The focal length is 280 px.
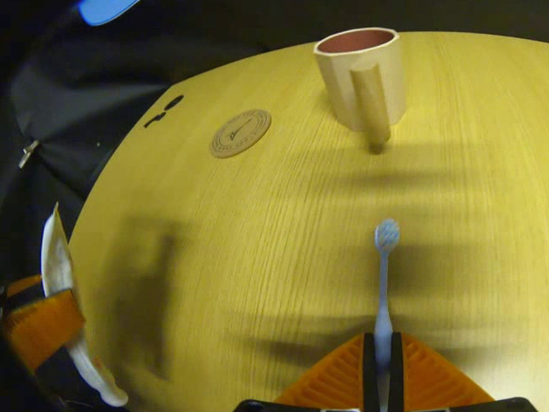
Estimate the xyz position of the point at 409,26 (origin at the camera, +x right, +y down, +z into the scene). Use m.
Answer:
(0.201, -0.386, 0.360)

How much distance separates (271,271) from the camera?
0.216 m

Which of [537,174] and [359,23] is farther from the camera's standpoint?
[359,23]

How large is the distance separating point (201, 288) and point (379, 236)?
0.170 metres

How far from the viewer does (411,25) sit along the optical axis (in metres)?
0.354

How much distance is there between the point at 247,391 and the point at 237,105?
0.418 metres

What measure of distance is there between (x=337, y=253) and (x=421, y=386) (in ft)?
0.431

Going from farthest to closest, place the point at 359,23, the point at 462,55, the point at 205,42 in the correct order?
the point at 205,42, the point at 359,23, the point at 462,55

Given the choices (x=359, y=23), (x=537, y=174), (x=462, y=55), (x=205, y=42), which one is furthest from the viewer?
(x=205, y=42)

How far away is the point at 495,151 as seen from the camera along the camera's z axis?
0.176 meters

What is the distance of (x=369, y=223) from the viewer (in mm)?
198

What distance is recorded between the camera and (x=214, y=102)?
18.41 inches

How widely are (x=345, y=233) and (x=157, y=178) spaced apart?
0.320 metres

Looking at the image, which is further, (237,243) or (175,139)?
(175,139)

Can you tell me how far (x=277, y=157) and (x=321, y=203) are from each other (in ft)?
0.292

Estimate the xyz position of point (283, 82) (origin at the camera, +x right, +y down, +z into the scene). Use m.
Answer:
(-0.003, -0.221, 0.400)

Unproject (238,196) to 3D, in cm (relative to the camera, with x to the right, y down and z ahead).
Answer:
(-3.8, -1.1, 28.4)

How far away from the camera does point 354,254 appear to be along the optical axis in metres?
0.190

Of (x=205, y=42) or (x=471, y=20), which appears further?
(x=205, y=42)

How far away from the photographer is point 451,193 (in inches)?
6.98

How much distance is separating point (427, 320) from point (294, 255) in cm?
11.4

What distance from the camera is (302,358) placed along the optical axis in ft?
0.543

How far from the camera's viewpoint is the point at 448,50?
0.293m
